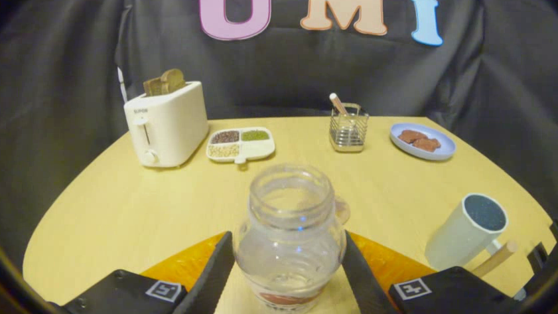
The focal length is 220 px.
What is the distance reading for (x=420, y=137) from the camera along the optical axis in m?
0.488

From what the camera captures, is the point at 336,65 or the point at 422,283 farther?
the point at 336,65

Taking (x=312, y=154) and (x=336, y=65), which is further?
(x=336, y=65)

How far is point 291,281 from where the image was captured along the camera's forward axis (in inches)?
3.95

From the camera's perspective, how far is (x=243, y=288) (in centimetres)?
18.4

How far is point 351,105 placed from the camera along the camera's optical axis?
45.5cm

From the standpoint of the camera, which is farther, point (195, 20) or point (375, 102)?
point (375, 102)

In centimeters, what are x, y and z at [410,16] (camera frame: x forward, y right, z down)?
(54.5, 49.2, -62.2)

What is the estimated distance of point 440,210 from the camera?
0.920 ft

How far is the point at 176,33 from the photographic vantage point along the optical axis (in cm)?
55.8

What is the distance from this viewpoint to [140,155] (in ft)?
1.182

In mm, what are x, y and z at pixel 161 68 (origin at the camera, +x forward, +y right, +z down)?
(620, -415, -350)

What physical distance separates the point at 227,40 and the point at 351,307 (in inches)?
30.96

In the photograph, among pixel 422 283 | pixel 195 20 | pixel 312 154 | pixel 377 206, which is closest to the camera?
pixel 422 283

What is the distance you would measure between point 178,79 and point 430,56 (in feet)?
2.925

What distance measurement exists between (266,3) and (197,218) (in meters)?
0.709

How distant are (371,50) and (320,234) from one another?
2.514ft

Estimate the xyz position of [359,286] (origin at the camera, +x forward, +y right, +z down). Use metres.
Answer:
(0.090, 0.041, 0.079)

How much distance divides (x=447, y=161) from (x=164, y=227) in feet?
1.977

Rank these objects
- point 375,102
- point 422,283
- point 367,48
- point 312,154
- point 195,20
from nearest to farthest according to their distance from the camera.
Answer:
point 422,283 < point 312,154 < point 195,20 < point 367,48 < point 375,102

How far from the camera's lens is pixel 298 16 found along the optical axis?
22.14 inches

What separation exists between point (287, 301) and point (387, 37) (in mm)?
858

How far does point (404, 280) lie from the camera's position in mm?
74
